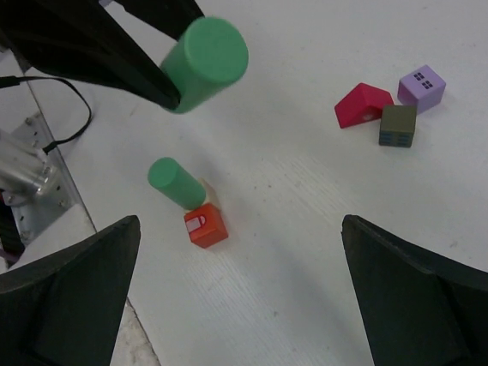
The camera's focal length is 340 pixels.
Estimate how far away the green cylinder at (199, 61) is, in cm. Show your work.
True size ≈ 3.6 cm
Opposite edges: (171, 79), (240, 35)
Size in the image = √((240 − 171)² + (79 − 35)²) = 82 px
Distance = focal length × true size / size in the image = 340 × 3.6 / 82 = 14.9 cm
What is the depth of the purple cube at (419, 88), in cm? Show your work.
True size ≈ 4.0 cm
Opposite edges: (406, 75), (435, 104)
Size in the image = √((435 − 406)² + (104 − 75)²) = 41 px
Distance = focal length × true size / size in the image = 340 × 4.0 / 41 = 33.2 cm
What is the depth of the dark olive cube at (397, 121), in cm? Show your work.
True size ≈ 3.7 cm
Opposite edges: (396, 145), (399, 105)
Size in the image = √((399 − 396)² + (145 − 105)²) = 40 px
Distance = focal length × true size / size in the image = 340 × 3.7 / 40 = 31.4 cm
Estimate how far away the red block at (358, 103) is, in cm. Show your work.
True size ≈ 5.6 cm
Opposite edges: (335, 109), (390, 95)
Size in the image = √((390 − 335)² + (109 − 95)²) = 57 px
Distance = focal length × true size / size in the image = 340 × 5.6 / 57 = 33.4 cm
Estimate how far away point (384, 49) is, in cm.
37.5
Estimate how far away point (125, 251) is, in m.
0.133
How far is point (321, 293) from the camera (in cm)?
29.0
